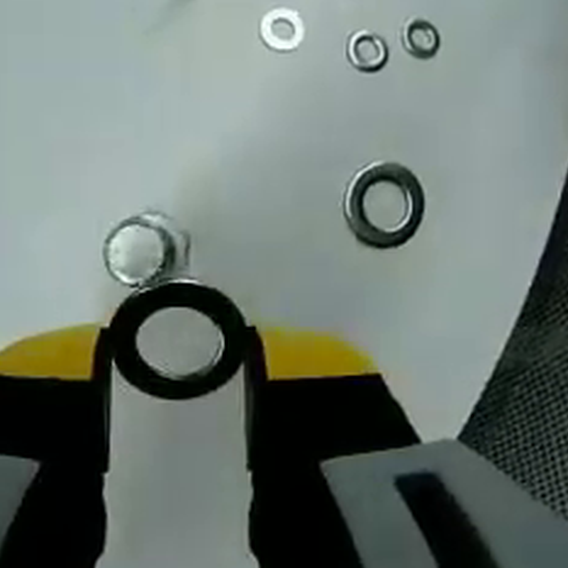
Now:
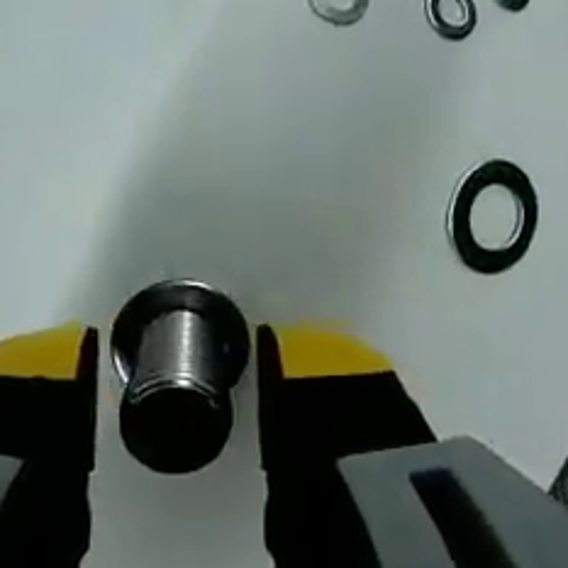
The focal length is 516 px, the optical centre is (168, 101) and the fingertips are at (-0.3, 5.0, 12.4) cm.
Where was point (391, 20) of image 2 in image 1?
[318, 54]
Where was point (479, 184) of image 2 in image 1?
[373, 179]
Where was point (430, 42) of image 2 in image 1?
[347, 73]
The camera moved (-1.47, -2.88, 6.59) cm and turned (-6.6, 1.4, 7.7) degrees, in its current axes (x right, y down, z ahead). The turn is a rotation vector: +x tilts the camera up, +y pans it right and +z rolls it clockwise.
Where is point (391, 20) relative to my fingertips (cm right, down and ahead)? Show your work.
In image 1: (318, 54)
Lens distortion: too large to triangulate
Estimated depth ≈ 15.1 cm
Right of the camera ≈ 7.0 cm
Down from the camera ≈ -2.5 cm
Offset = (right, down, depth) - fingertips = (7.0, -2.5, 15.1) - (-0.3, 5.0, 12.4) = (7.3, -7.5, 2.7) cm
Between the fingers? no
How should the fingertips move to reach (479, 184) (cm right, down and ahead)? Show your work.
In image 1: (373, 179)
Lens distortion: too large to triangulate
Estimated depth ≈ 14.1 cm
Right of the camera ≈ 9.9 cm
Down from the camera ≈ 2.7 cm
Offset = (right, down, depth) - fingertips = (9.9, 2.7, 14.1) - (-0.3, 5.0, 12.4) = (10.2, -2.3, 1.7) cm
Between the fingers? no
